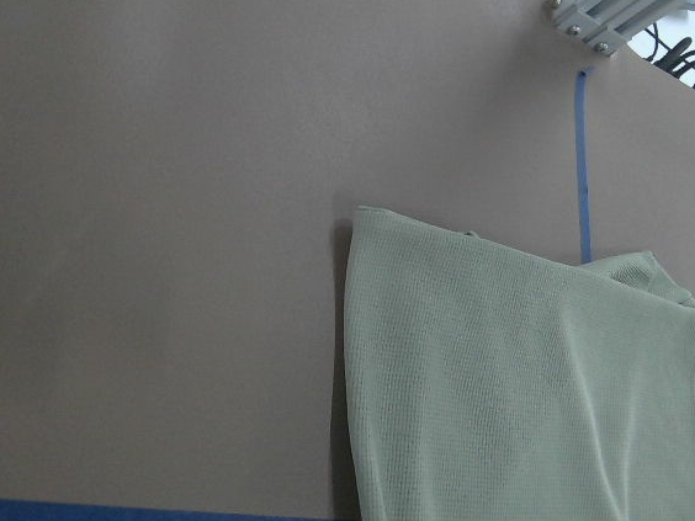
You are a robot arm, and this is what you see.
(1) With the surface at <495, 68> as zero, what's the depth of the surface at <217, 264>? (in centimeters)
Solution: -13.9 centimetres
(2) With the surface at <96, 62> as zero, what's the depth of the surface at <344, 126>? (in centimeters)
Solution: 6.1 centimetres
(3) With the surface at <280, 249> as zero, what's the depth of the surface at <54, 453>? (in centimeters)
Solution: -7.1 centimetres
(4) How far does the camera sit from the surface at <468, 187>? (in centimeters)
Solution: 36.7 centimetres
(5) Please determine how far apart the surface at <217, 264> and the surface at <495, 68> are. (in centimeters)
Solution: 25.9 centimetres
